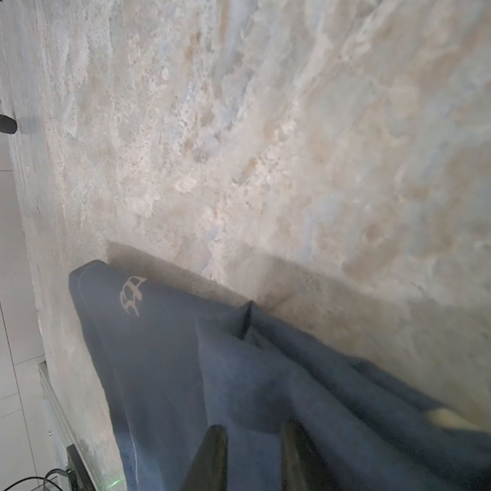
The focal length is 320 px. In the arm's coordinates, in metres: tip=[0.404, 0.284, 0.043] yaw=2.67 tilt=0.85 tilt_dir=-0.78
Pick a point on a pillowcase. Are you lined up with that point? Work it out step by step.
Pillowcase: at (155, 372)
Going straight down, the gripper lands at: (275, 421)
Error right in the image ≈ -0.098 m
Error up in the image ≈ -0.034 m, after correcting for the viewing angle (in raw pixels, the point is above the landing spot)
Image right, in the arm's axes = (cos(yaw), sin(yaw)) = (cos(2.67), sin(2.67)) = (-0.891, 0.454)
Image up, in the arm's axes = (-sin(yaw), cos(yaw)) = (-0.454, -0.891)
Move = error right · image right + error up · image up = -0.098 · (-0.891, 0.454) + (-0.034) · (-0.454, -0.891) = (0.103, -0.014) m
Goal = tip + move = (0.404, 0.284) + (0.103, -0.014) = (0.507, 0.270) m
Distance to move = √(0.103² + (-0.014)²) = 0.104 m
Lined up (within 0.02 m)? 0.104 ≥ 0.02, so no
